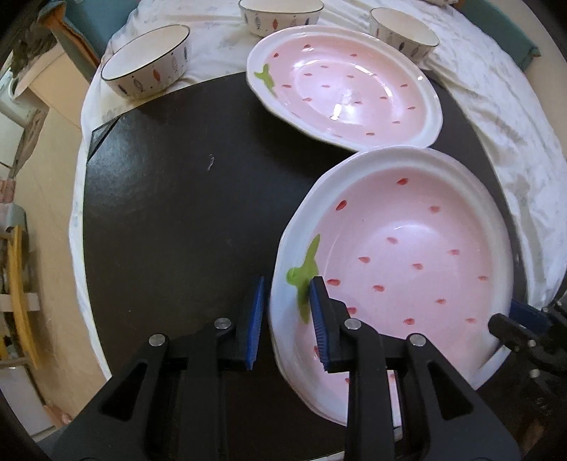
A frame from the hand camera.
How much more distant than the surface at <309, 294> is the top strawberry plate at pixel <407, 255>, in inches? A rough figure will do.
1
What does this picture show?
Black gripper fingers reach toward a pink-and-white strawberry-patterned plate on a dark surface, with another similar plate and several small patterned bowls or cups beyond it.
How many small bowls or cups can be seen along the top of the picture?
There are three small bowls or cups.
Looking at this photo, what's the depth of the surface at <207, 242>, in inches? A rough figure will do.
6
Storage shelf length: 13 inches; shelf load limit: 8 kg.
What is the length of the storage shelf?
The storage shelf is 13 inches long.
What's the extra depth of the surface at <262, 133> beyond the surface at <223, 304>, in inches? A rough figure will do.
1
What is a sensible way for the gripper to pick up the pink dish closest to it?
Grip it gently by the rim and keep it level, since it may be breakable.
